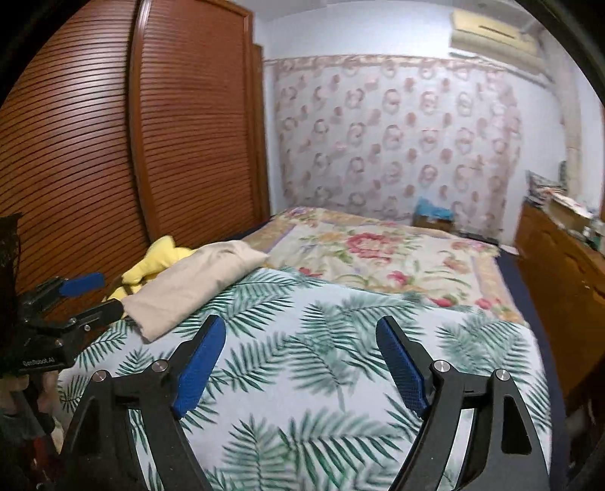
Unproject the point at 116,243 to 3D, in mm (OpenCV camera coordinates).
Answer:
(-639, -54, 648)

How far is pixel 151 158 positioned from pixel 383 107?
174.7 centimetres

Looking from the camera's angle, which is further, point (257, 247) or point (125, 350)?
point (257, 247)

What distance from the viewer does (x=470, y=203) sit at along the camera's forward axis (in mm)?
1583

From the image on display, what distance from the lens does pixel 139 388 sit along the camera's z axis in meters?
0.062

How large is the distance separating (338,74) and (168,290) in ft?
6.862

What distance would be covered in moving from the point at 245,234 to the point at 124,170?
2.430 feet

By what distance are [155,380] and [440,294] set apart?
0.915m

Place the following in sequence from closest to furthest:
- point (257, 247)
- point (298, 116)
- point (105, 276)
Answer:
point (105, 276) < point (257, 247) < point (298, 116)

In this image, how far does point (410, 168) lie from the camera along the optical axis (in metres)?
1.722

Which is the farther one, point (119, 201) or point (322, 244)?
point (322, 244)

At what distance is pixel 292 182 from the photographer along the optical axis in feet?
7.199

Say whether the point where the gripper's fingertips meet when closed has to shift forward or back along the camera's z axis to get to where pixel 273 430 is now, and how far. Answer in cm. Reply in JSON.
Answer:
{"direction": "forward", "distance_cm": 7.5}

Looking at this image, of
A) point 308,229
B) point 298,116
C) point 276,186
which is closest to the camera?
point 308,229

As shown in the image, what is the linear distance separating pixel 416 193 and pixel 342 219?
0.853 metres

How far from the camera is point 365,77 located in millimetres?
1495

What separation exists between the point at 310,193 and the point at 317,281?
1.860m

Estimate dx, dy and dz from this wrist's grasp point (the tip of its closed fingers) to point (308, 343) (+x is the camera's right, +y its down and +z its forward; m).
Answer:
(0.010, 0.079, 0.184)

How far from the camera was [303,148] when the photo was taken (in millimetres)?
1996

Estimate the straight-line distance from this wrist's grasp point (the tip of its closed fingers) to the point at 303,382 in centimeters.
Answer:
17.0

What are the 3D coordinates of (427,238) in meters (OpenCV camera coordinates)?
(0.717, -0.120, 1.211)

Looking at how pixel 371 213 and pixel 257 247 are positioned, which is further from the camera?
pixel 371 213

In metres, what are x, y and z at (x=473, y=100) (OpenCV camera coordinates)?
(1.376, -1.266, 1.186)

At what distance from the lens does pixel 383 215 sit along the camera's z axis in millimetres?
1994

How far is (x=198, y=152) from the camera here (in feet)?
2.895

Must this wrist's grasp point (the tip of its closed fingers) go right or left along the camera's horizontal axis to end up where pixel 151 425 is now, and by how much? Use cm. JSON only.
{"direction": "left", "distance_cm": 4.7}

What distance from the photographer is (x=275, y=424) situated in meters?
0.210
